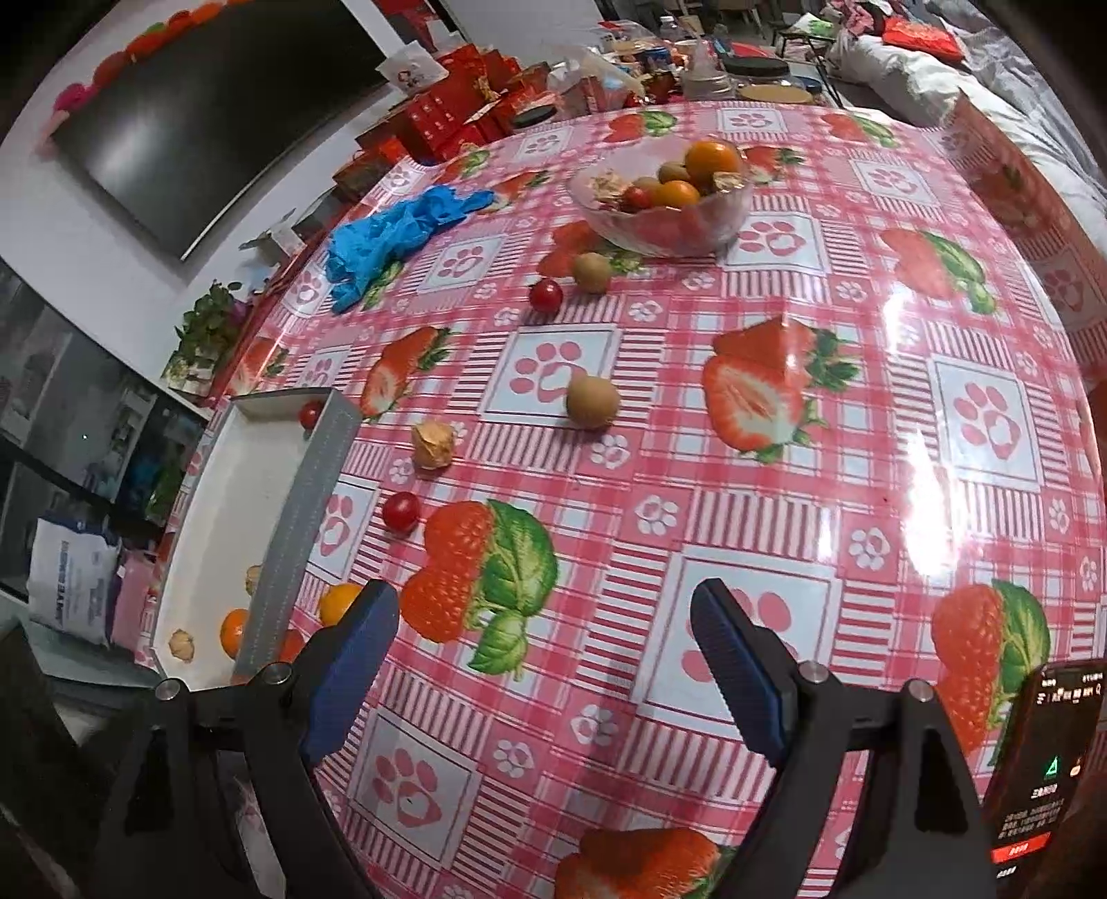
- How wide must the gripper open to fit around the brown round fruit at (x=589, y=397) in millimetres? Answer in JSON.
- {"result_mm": 26}
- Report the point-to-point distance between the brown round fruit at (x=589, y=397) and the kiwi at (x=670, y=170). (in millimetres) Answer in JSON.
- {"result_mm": 202}
